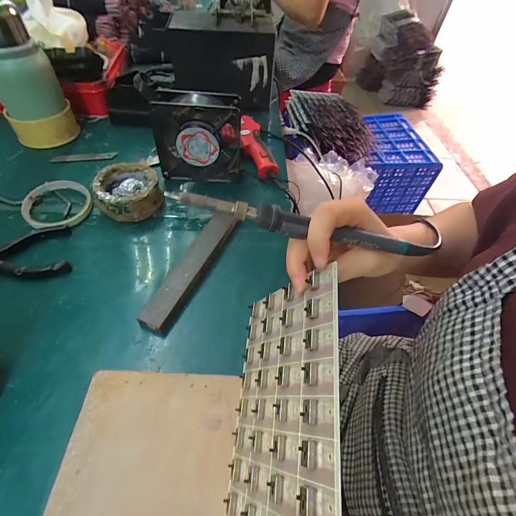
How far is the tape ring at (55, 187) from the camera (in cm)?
41.8
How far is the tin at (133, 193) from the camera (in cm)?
42.5
